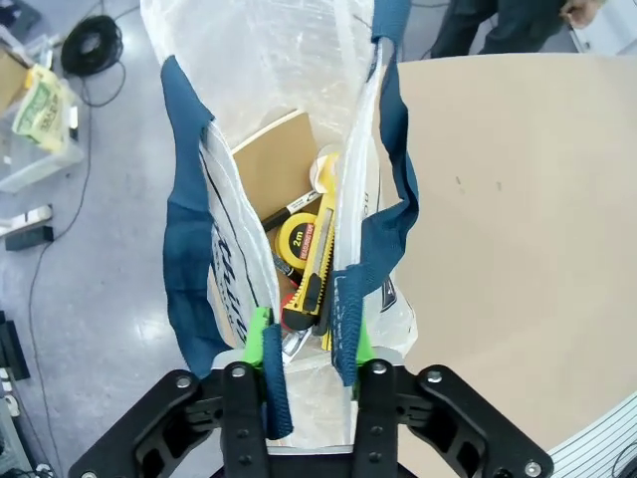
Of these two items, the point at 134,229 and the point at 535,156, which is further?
the point at 134,229

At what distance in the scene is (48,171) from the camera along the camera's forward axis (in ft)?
4.15

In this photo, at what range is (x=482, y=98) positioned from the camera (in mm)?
432

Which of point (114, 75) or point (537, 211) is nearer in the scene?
point (537, 211)

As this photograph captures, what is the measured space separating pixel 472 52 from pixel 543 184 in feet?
3.04

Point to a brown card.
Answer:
[274,170]

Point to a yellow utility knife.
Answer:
(318, 264)

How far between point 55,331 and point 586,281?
1.78m

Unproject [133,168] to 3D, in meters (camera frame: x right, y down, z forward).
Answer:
(-0.741, -0.303, 1.301)

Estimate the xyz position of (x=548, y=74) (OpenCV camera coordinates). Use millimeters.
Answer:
(360, -265, 437)

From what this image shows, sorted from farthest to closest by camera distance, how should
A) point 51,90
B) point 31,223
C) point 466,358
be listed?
point 31,223 > point 51,90 > point 466,358

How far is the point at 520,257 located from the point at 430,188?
0.497 feet

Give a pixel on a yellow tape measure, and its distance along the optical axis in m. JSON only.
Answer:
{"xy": [298, 239], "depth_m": 0.384}

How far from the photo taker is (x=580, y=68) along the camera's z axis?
0.44 metres

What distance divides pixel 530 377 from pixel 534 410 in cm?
5.6

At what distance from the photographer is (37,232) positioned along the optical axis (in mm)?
1243

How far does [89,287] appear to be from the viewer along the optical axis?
1270 millimetres

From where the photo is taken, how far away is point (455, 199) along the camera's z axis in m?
0.42

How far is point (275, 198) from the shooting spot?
0.39m

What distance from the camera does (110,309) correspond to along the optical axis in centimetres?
126.6
